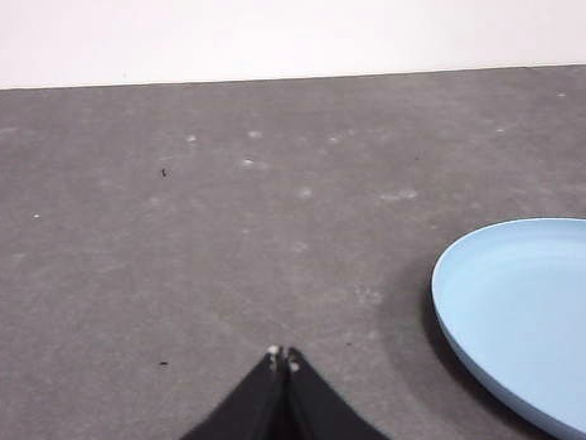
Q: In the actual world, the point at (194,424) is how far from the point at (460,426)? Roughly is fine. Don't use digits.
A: Five inches.
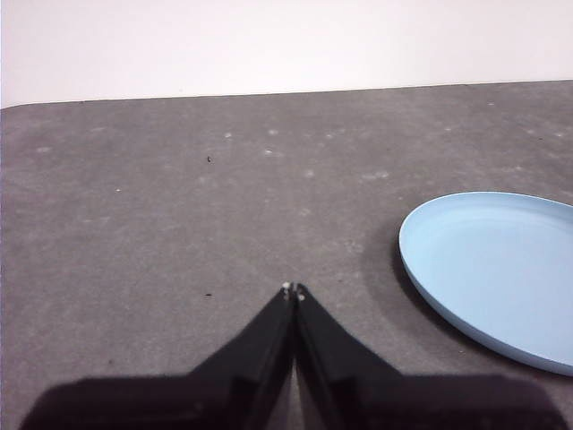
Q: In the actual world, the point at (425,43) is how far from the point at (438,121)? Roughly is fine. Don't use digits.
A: Nine inches.
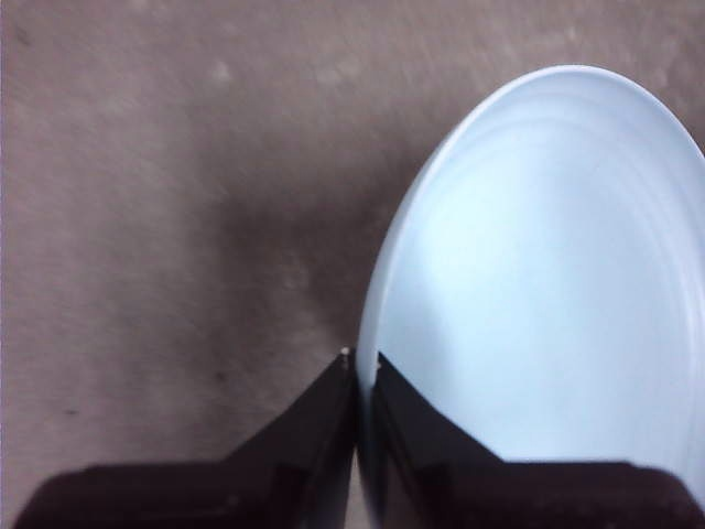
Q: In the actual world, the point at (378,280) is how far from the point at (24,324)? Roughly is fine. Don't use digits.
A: Ten inches.
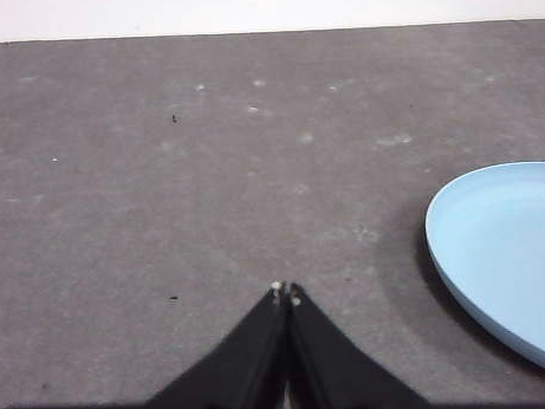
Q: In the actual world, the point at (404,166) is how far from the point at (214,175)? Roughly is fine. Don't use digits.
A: Six inches.
